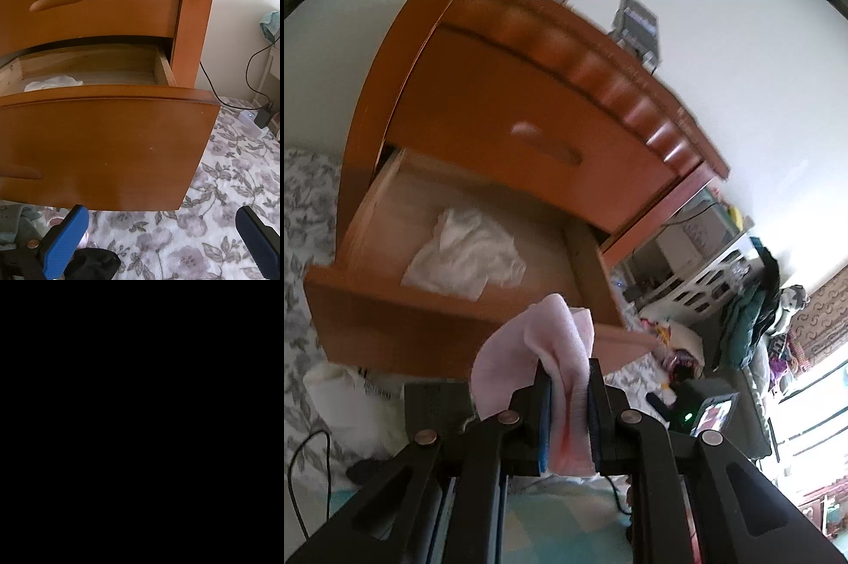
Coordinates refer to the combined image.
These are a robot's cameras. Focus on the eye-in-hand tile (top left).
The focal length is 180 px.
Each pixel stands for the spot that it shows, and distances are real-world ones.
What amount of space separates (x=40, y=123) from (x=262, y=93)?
82.9 cm

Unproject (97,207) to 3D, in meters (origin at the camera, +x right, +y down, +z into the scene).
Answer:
(-0.049, 0.073, 0.183)

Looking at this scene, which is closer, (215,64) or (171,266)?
(171,266)

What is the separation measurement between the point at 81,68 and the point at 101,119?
1.058ft

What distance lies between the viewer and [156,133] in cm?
11.4

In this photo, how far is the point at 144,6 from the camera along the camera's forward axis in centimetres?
20.5

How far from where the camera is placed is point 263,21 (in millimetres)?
399

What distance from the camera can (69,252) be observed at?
0.076 meters

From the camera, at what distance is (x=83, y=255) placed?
19.6 centimetres

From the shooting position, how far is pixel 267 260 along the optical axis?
51 mm

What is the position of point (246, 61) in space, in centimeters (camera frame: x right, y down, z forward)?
(41.1, -32.5, 55.9)

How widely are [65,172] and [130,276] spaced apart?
0.209 metres

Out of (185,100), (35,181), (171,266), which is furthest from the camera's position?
(171,266)

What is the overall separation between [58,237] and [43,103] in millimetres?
77

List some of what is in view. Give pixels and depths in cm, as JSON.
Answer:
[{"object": "white garment", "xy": [53, 84], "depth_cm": 28.1}, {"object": "black garment", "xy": [91, 276], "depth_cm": 18.0}, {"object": "floral blanket", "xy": [186, 239], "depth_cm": 26.9}]

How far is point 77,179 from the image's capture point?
148mm

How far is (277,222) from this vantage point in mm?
273

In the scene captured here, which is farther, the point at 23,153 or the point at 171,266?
the point at 171,266
